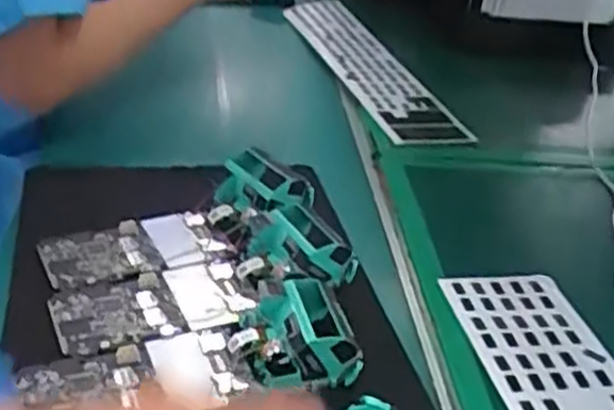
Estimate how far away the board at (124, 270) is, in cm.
58.8
